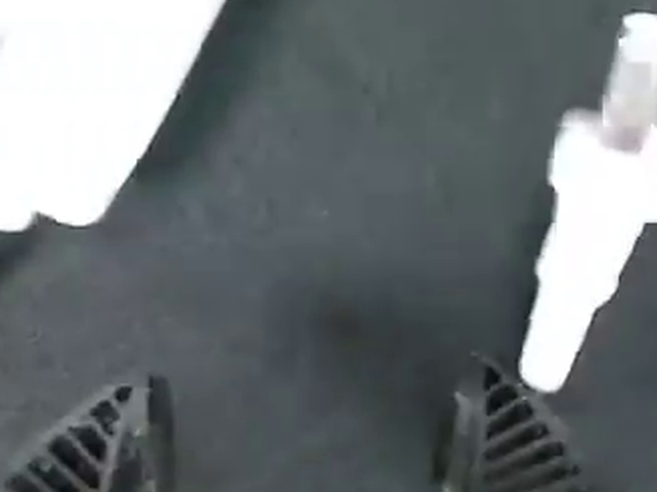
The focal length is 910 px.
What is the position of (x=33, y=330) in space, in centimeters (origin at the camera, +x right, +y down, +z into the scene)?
(-5.0, 1.4, 15.1)

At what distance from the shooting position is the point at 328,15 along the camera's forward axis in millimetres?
130

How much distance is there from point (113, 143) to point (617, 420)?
0.329 feet

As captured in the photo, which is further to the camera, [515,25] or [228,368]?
[228,368]

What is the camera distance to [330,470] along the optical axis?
0.17 m

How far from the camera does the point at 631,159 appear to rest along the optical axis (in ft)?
0.41

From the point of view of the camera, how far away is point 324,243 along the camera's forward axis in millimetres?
145

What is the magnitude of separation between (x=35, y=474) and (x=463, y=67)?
0.08 m

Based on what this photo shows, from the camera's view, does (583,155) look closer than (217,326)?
Yes

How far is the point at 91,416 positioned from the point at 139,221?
3.7cm

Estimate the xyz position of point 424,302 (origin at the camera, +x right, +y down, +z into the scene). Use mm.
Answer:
(16, 9, 151)

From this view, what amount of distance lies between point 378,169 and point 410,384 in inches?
1.58

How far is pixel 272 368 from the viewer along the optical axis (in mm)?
155

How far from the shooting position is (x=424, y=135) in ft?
0.45

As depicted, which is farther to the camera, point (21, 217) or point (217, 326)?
point (217, 326)

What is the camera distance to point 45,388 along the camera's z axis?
15.6cm

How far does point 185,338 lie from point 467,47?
0.213 ft

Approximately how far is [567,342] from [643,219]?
1.01 inches

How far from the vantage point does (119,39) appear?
109 mm

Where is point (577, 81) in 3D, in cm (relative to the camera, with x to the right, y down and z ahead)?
(3.6, -2.4, 13.6)

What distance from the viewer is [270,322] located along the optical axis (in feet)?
0.50
